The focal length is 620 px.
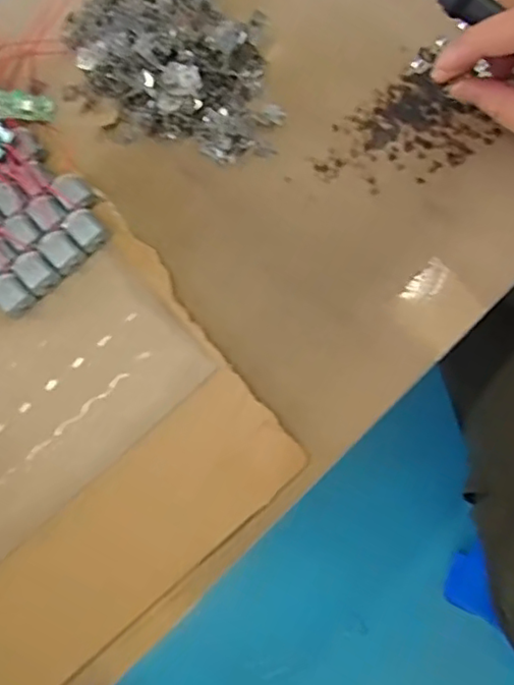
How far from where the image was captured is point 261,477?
14.42 inches

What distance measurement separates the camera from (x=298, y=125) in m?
0.399

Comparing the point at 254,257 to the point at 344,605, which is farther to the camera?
the point at 344,605

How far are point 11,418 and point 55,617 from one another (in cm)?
10.9

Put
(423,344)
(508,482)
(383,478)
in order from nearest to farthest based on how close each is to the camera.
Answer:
(423,344) < (508,482) < (383,478)

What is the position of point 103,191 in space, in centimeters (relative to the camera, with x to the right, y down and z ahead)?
(-9.9, -10.0, 41.0)

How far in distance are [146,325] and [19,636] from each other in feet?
0.573

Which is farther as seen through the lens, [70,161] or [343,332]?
[70,161]

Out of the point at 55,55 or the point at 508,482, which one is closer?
the point at 55,55

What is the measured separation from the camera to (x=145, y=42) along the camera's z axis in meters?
0.399

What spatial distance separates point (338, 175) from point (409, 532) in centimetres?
80.0

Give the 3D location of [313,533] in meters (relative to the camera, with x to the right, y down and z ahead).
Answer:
(0.101, 0.313, 1.090)

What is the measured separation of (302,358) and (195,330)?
0.067 meters

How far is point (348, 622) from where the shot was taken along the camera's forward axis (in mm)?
1095

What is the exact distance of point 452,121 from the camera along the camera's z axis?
1.252ft

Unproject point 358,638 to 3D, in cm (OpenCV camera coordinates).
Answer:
(17.5, 48.3, 109.2)

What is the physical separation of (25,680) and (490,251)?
34.4cm

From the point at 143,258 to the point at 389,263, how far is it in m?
0.154

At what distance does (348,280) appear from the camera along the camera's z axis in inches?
14.91

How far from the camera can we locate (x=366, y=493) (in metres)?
1.048

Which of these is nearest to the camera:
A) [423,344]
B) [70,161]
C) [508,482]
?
[423,344]

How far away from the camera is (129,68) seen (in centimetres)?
40.8

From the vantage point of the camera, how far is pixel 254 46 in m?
0.407
